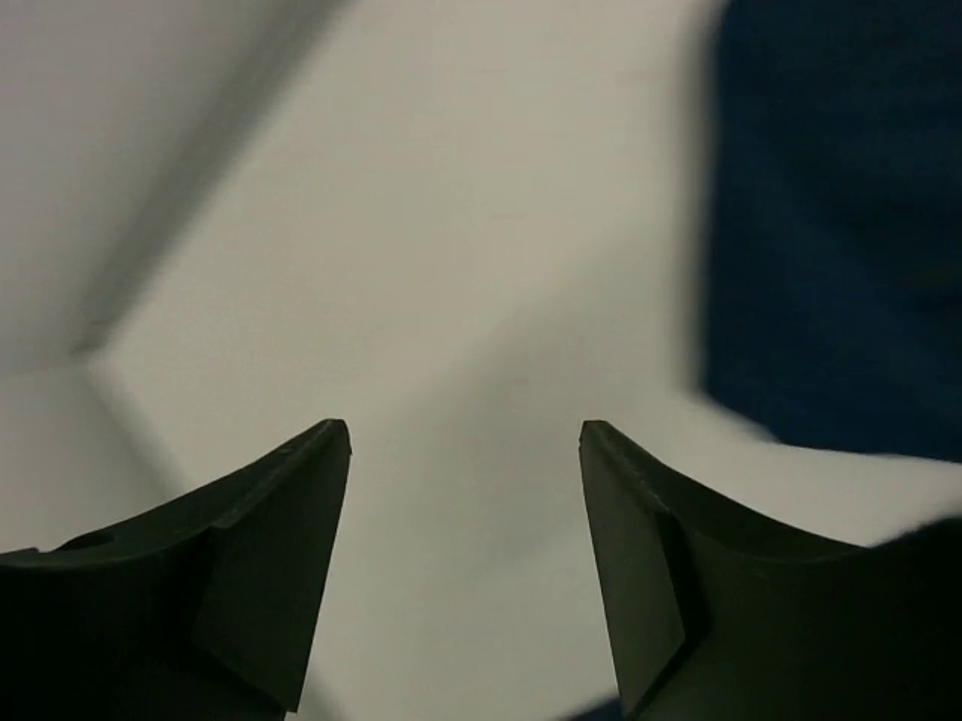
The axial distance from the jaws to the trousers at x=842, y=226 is 14 centimetres.
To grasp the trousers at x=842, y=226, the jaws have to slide right.
